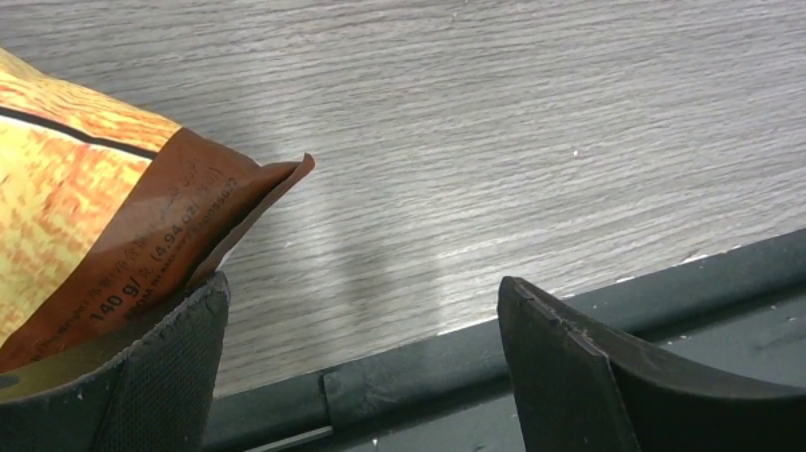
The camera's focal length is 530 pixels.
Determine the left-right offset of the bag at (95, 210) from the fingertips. It comes to 2.1 inches left.
